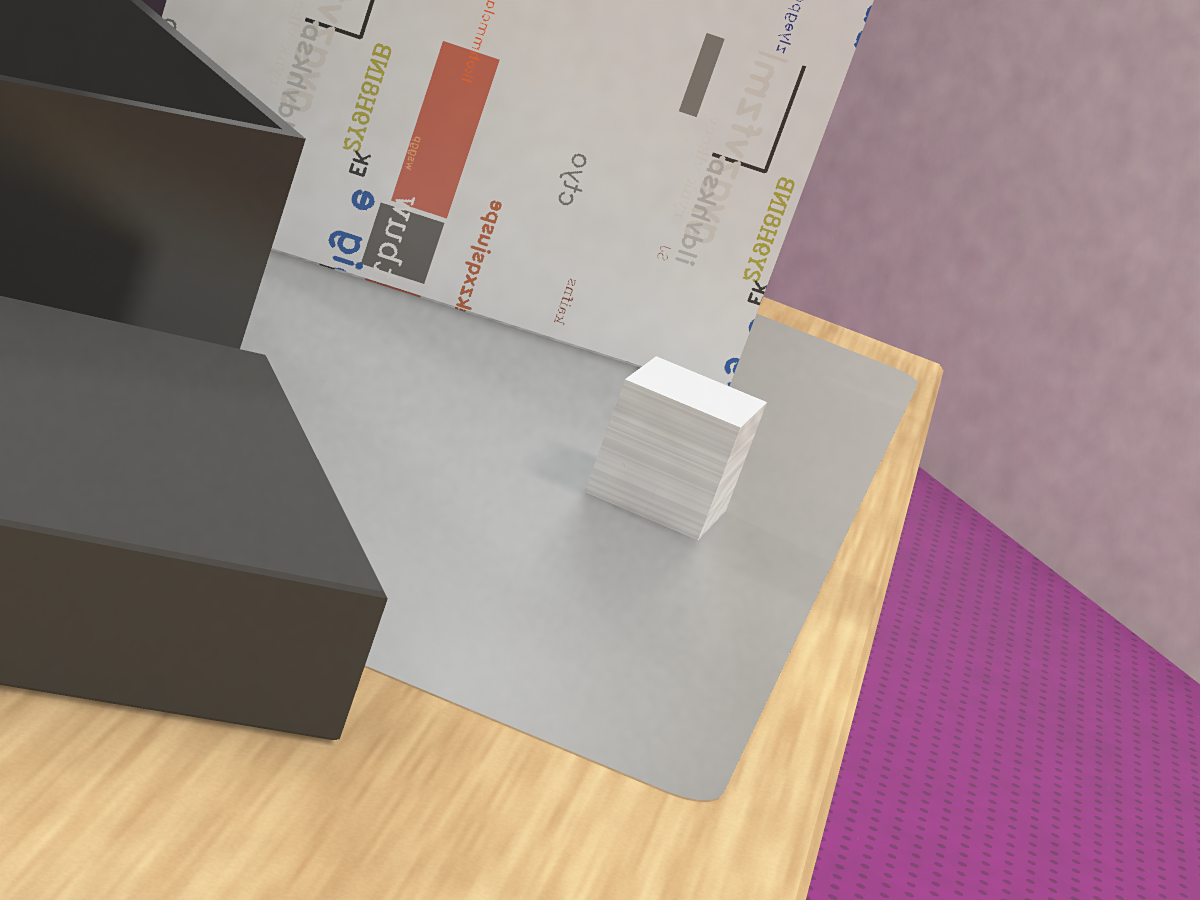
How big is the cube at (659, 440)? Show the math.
Real size ≈ 3.4 cm
Endpoints: (610, 420), (739, 474)
Apparent size = √((739 − 610)² + (474 − 420)²) = 140 px
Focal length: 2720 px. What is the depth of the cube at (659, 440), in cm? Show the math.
Depth = focal length × real size / apparent size = 2720 × 3.4 / 140 = 66.1 cm
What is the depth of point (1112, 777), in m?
3.197
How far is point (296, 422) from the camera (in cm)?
51.9
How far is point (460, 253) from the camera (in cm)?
73.0
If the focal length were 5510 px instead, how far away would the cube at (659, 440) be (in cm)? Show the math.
Depth = focal length × real size / apparent size = 5510 × 3.4 / 140 = 133.8 cm
